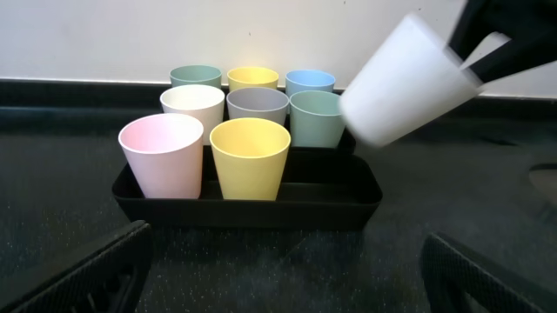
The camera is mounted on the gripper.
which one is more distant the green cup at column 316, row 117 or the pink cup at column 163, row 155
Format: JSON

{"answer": "green cup"}

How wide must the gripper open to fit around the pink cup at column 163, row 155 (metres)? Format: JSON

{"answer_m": 0.067}

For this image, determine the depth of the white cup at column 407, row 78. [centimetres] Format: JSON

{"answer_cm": 18.2}

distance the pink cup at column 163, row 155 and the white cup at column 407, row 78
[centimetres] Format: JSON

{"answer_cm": 19.5}

